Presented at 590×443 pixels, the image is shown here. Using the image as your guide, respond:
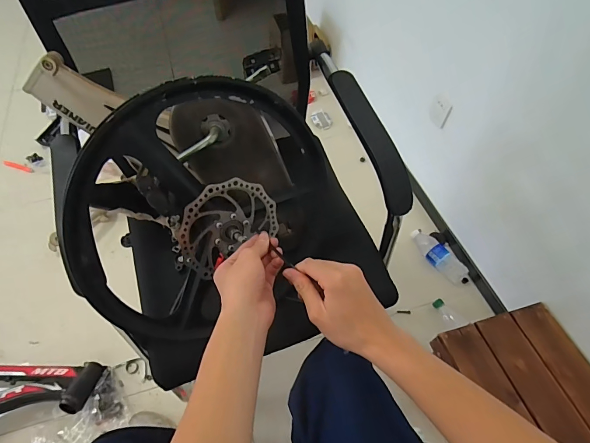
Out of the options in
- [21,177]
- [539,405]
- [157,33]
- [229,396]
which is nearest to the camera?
[229,396]

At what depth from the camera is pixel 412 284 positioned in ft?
3.82

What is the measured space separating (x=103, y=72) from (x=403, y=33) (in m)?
1.51

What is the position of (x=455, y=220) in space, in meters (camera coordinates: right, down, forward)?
(0.527, -0.002, 1.197)

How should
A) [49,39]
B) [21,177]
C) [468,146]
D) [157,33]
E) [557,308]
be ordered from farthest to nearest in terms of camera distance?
[157,33] → [21,177] → [468,146] → [557,308] → [49,39]

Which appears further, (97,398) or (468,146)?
(468,146)

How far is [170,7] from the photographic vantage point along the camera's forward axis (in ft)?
6.43

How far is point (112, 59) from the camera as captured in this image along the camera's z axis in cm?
191.1

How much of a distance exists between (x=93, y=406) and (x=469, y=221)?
1211mm

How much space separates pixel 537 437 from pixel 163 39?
91.71 inches

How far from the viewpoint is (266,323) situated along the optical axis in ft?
1.24

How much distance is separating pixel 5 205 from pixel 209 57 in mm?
1395

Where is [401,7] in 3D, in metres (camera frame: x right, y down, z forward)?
(0.341, -0.690, 1.153)

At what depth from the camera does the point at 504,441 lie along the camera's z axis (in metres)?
0.30

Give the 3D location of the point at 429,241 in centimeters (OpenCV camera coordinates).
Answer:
(45.3, 6.9, 121.8)

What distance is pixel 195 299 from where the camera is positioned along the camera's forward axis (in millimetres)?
569

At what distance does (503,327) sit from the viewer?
0.90 m

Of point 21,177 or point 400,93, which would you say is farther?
point 21,177

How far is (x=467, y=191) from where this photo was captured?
43.49 inches

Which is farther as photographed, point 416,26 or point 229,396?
point 416,26

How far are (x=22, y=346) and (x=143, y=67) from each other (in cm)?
162.6

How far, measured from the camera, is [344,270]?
1.227ft

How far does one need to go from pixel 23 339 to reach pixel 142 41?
5.486 ft
